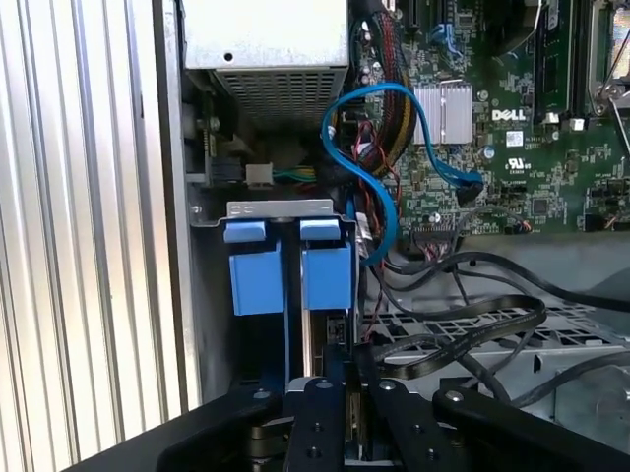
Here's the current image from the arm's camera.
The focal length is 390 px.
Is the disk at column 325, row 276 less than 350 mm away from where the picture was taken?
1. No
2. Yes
2

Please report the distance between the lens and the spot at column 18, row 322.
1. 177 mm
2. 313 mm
2

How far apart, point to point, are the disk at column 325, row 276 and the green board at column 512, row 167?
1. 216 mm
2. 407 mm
1

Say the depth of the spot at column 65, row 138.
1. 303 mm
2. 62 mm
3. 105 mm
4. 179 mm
1

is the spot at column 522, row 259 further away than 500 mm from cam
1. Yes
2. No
2

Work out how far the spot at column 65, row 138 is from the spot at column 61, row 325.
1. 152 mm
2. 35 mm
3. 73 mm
1

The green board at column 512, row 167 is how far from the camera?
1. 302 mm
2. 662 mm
1

